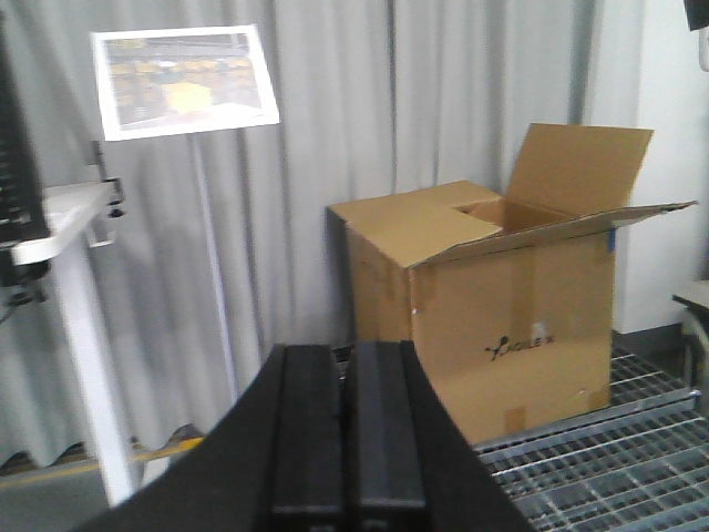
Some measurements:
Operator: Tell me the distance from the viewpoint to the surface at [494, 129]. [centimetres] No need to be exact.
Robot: 171 cm or so.
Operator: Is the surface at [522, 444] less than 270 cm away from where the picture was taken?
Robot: Yes.
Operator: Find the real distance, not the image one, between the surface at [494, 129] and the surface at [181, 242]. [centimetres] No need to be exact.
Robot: Roughly 101 cm.
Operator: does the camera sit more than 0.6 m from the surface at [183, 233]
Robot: Yes.
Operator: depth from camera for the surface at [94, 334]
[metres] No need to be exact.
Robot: The surface at [94, 334] sits about 1.08 m away.
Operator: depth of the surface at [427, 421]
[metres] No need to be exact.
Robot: 0.09 m or so.
